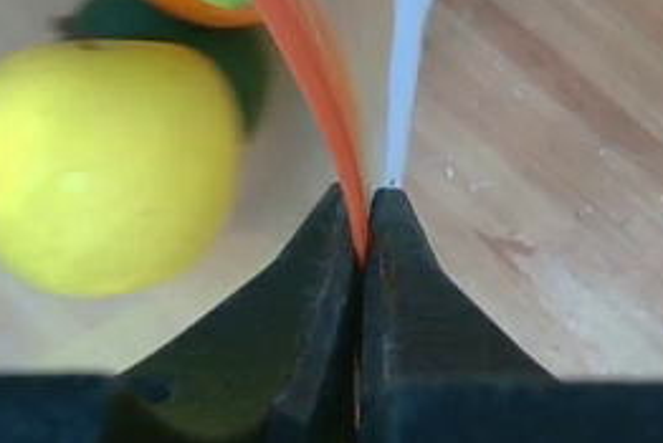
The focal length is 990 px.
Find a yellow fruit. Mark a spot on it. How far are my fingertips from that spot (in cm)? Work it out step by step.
Where the fingertips would meet: at (367, 214), depth ≈ 14.9 cm
Yellow fruit: at (99, 148), depth ≈ 26.5 cm
Forward = object depth − fingertip depth = 26.5 − 14.9 = 11.6 cm
Right of the fingertips ≈ -7.7 cm
Down from the fingertips ≈ -0.2 cm
Total distance = √(forward² + right² + down²) = √(11.6² + (-7.7)² + (-0.2)²) = 13.9 cm
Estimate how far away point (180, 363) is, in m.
0.082
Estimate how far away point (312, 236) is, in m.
0.121
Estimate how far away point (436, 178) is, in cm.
38.7
